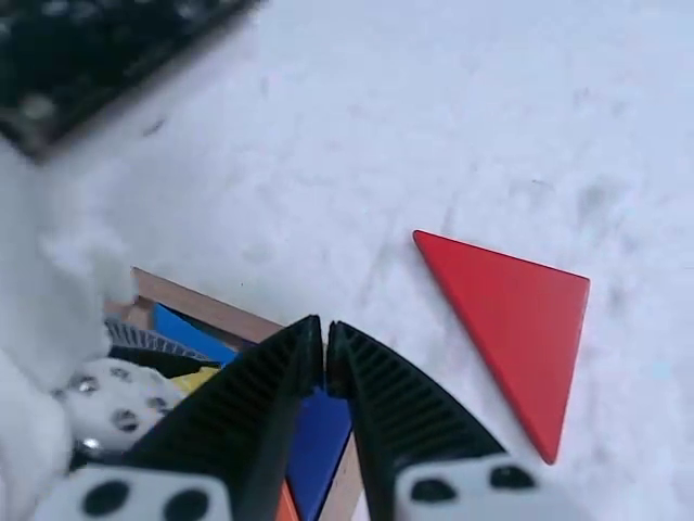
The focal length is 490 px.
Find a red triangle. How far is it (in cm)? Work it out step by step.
Position in the image: (522, 308)
Edges: (480, 349), (589, 285)
Apparent span = √((589 − 480)² + (349 − 285)²) = 126 px
Real span ≈ 5.0 cm
Distance = focal length × real span / apparent span = 490 × 5.0 / 126 = 19.4 cm
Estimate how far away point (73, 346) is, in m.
0.10
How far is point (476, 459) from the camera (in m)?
0.08
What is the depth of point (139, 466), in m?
0.08
